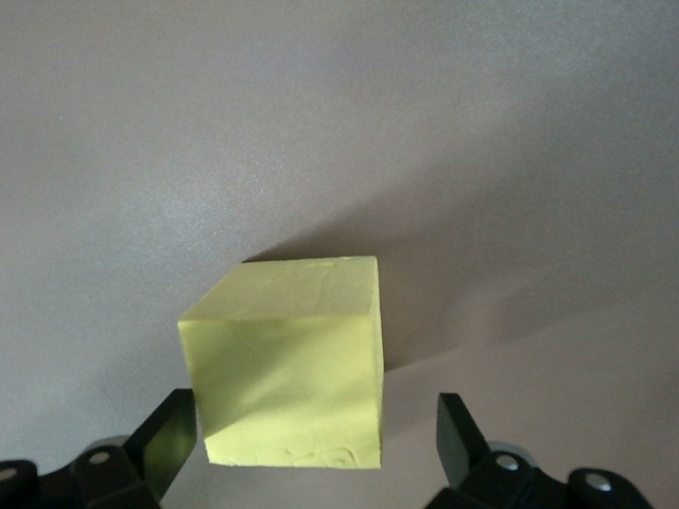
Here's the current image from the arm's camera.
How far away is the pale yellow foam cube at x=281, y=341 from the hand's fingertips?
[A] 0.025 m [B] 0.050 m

B

